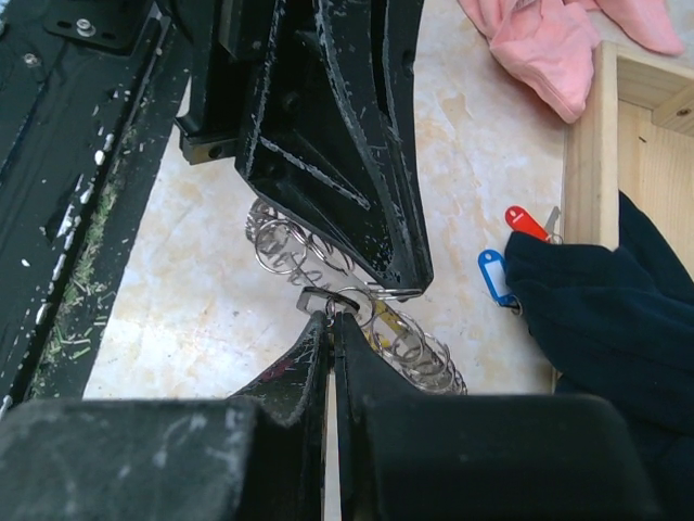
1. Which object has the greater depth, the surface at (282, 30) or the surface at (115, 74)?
The surface at (115, 74)
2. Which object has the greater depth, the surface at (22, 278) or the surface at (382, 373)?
The surface at (22, 278)
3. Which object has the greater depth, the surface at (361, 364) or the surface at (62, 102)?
The surface at (62, 102)
